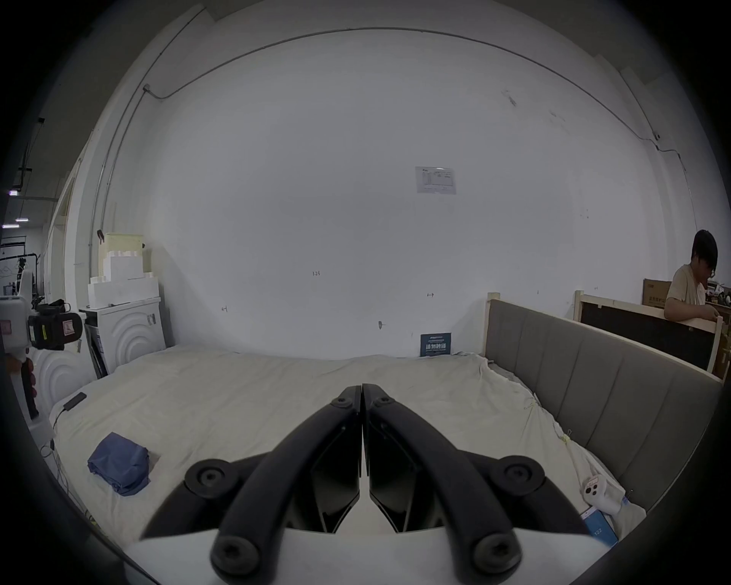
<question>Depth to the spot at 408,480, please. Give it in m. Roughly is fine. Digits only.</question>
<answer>0.06</answer>
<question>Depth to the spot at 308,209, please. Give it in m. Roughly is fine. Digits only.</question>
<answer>1.11</answer>
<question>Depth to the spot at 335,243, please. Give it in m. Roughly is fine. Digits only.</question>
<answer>1.12</answer>
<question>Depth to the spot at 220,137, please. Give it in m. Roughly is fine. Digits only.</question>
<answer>1.06</answer>
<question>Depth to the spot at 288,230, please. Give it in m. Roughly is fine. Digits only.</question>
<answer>1.12</answer>
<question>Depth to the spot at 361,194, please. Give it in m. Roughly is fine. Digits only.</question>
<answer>1.08</answer>
